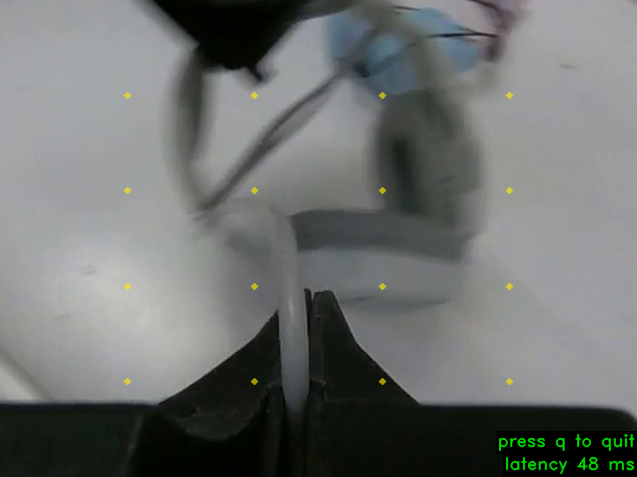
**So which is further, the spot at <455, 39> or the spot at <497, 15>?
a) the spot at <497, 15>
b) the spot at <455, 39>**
a)

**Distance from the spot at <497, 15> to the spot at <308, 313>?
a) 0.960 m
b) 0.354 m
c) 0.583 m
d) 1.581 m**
c)

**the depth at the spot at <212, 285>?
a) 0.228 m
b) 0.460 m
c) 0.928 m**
b)

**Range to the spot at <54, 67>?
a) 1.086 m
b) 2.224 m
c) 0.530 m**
c)

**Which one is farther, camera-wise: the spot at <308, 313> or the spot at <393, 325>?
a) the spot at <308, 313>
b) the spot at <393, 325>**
b)

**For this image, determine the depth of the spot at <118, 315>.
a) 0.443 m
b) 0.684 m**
a)

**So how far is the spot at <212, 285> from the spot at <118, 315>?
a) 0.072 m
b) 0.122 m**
a)

